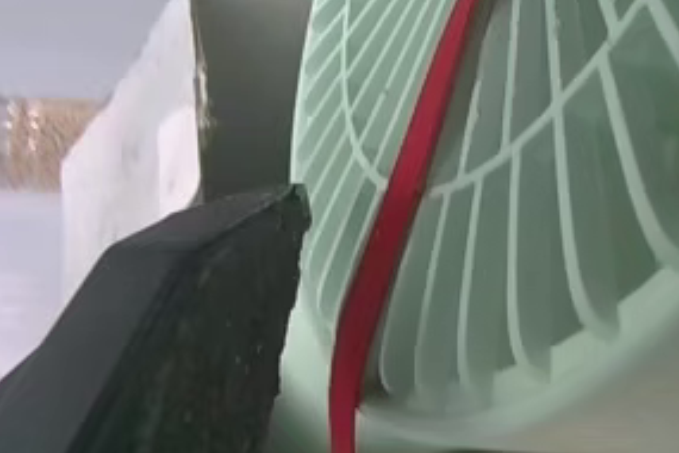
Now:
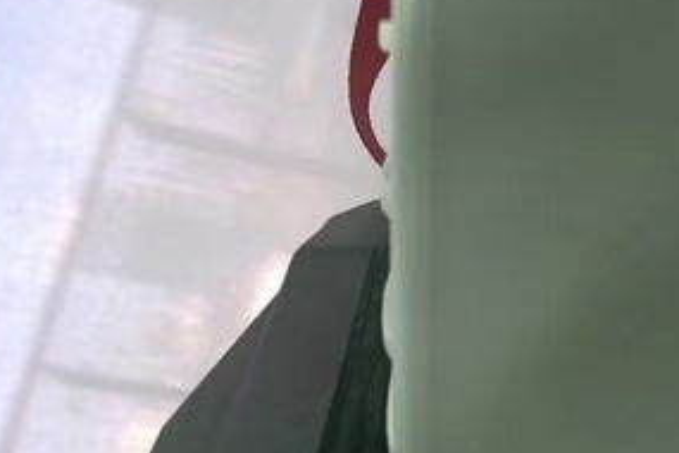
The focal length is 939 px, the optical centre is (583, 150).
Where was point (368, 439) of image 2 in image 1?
on the gripper
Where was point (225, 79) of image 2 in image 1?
out of view
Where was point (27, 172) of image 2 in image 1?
out of view
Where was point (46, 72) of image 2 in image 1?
out of view
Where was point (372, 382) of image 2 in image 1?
on the gripper
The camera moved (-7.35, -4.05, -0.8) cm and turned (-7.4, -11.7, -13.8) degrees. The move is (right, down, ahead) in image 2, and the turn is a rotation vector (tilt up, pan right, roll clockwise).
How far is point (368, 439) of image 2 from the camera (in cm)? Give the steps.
In image 1: it moves with the camera, so can't triangulate
Depth ≈ 6.0 cm
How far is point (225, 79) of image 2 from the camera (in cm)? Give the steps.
In image 1: out of view, so can't triangulate
Depth ≈ 90.4 cm
